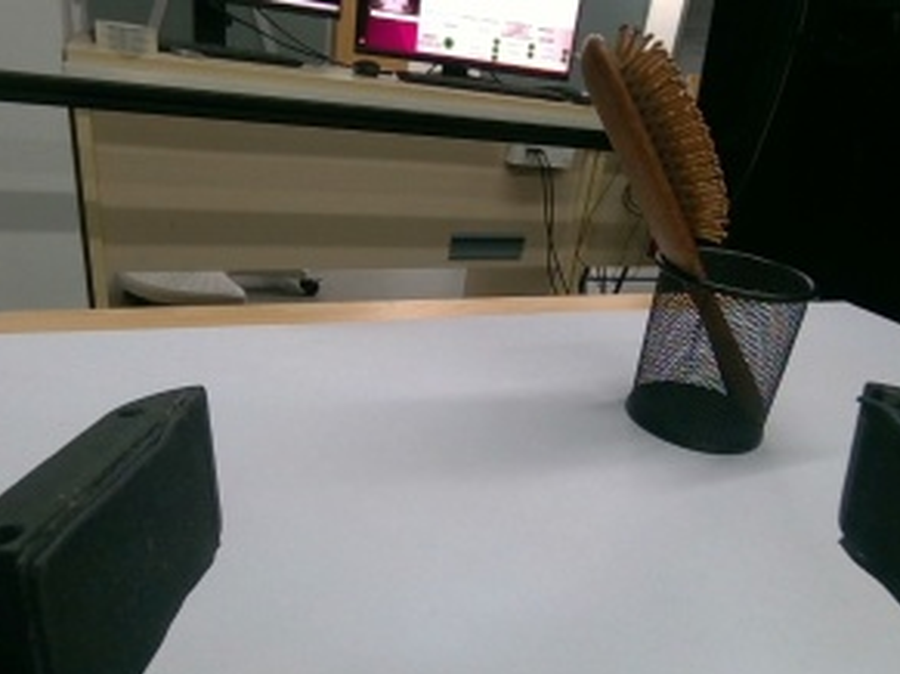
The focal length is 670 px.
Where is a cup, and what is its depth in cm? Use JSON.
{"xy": [725, 316], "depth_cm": 35.2}
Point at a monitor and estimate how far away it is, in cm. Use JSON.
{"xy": [493, 38], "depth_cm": 181.4}
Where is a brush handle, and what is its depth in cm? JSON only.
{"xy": [620, 115], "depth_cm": 32.3}
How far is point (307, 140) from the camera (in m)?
1.424
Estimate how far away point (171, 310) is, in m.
0.527
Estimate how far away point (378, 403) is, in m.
0.389
